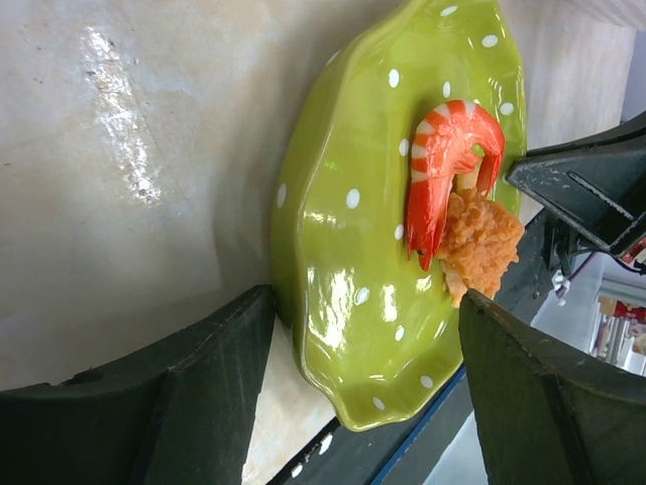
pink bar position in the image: no pink bar visible
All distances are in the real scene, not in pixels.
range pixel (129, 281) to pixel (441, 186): 0.126 m
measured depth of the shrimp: 0.181 m
